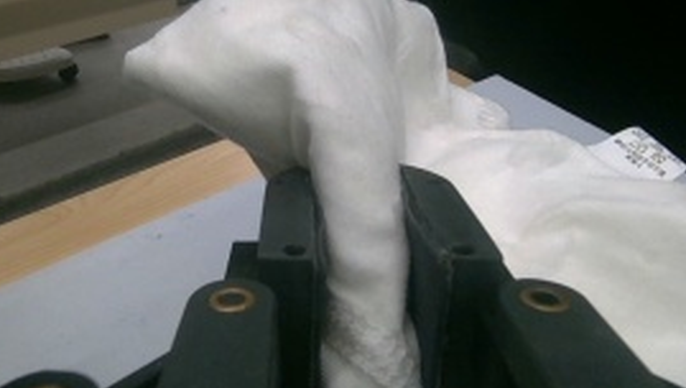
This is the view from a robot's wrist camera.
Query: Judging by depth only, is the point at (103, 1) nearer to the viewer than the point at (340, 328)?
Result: no
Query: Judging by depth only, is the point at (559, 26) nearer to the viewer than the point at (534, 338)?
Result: no
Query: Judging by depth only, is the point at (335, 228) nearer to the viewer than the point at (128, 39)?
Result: yes
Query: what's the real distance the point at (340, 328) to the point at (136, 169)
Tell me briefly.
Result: Around 148.5 cm.
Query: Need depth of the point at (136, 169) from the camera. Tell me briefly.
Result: It's roughly 146.2 cm from the lens.
